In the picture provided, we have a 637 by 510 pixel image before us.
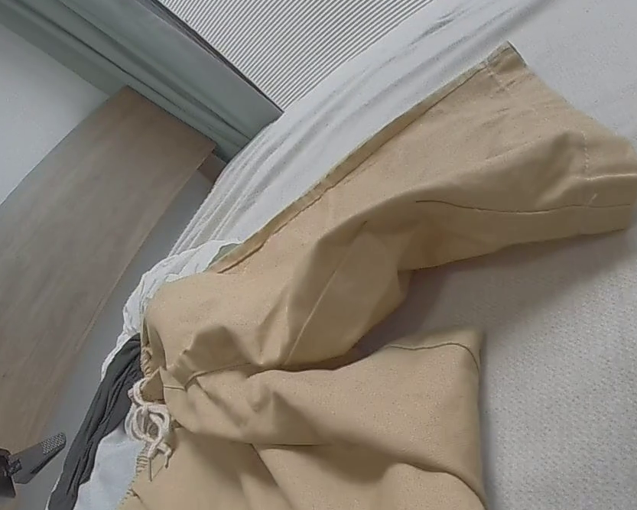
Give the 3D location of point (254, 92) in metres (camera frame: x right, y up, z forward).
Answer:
(-0.214, 0.527, 1.331)

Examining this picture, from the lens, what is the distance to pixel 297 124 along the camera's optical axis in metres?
0.875

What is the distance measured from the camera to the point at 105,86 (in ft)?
4.540

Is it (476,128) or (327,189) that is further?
(327,189)

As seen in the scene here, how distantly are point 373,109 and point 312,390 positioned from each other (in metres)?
0.403

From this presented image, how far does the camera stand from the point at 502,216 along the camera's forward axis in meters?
0.130

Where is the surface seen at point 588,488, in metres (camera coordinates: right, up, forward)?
(0.069, -0.057, 0.074)

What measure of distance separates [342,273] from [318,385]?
0.043 metres

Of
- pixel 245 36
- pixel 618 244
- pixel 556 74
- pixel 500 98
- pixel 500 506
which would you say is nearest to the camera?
pixel 500 506

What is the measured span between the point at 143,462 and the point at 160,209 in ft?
3.319

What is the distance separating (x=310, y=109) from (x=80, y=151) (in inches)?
29.42

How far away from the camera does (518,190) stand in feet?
0.413

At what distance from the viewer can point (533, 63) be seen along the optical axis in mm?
262

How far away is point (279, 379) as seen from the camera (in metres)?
0.151

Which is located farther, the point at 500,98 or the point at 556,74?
the point at 500,98

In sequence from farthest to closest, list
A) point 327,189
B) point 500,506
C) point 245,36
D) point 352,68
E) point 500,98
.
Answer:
point 245,36, point 352,68, point 327,189, point 500,98, point 500,506

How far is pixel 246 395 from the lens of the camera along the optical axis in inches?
6.53

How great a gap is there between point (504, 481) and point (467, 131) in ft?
0.736

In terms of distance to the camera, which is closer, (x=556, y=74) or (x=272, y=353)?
(x=272, y=353)

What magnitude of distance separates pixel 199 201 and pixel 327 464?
1404 millimetres

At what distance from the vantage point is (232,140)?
145.3 cm

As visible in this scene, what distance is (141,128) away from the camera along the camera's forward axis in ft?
4.422

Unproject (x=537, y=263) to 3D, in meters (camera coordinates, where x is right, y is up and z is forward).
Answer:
(0.083, 0.001, 0.141)
